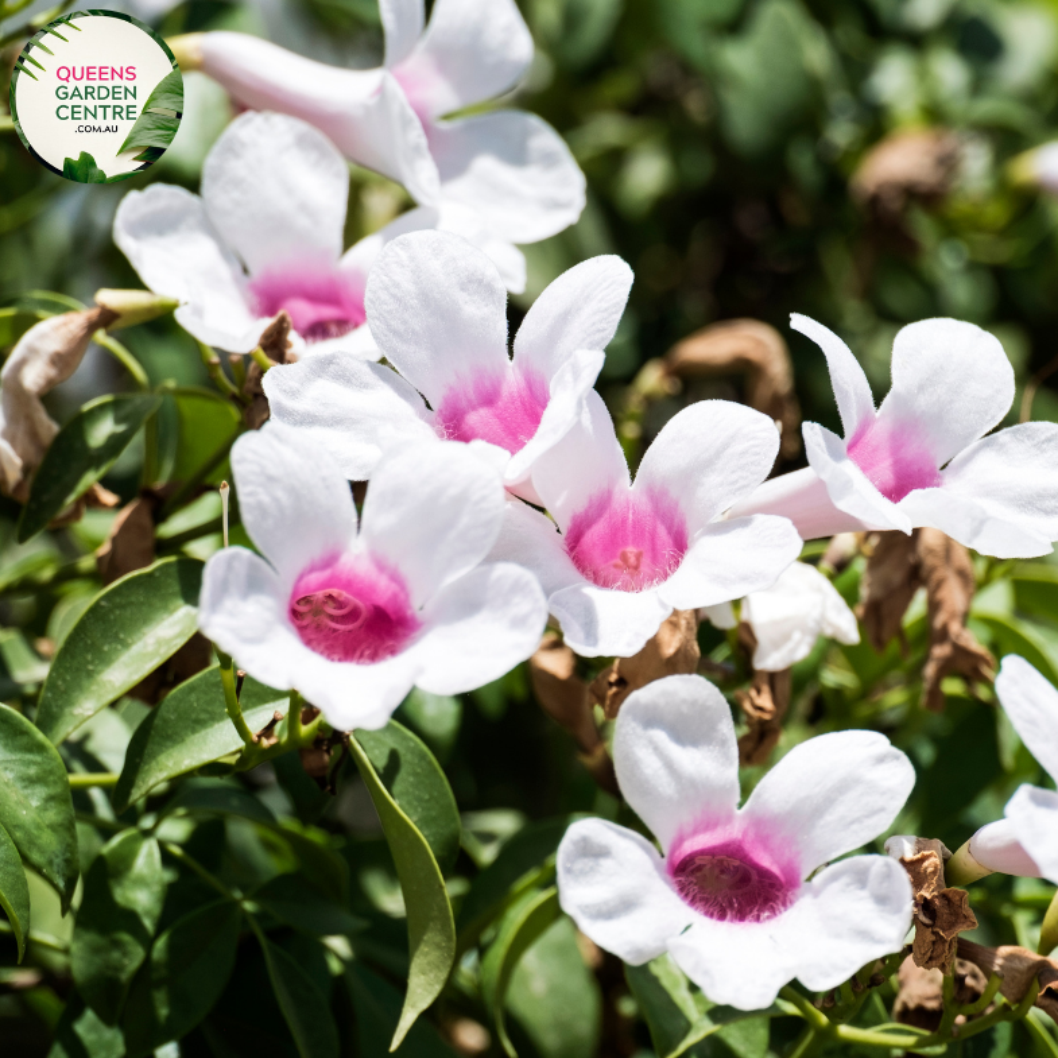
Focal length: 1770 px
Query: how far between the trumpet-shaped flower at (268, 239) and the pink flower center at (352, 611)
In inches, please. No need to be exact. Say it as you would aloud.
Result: Three inches
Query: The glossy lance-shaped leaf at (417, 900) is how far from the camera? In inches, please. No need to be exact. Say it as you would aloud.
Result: Ten inches
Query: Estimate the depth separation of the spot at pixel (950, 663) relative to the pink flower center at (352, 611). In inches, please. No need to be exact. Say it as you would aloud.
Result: Two inches
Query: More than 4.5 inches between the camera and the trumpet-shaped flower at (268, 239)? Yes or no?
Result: Yes
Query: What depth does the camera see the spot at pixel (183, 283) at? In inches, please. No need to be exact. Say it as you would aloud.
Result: Eleven inches
